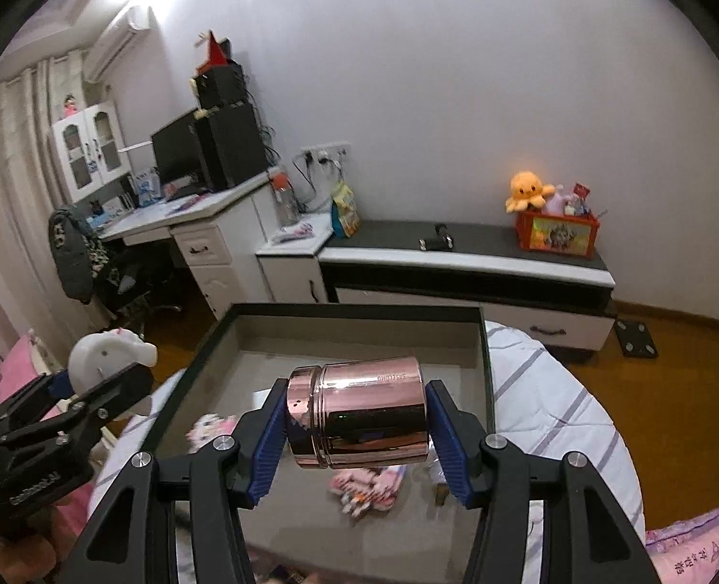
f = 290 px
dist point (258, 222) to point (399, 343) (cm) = 113.2
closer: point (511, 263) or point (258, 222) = point (511, 263)
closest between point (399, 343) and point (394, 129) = point (399, 343)
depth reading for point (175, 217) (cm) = 104.7
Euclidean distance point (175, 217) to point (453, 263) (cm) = 112.9
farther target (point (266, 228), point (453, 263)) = point (266, 228)
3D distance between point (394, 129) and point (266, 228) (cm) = 72.9
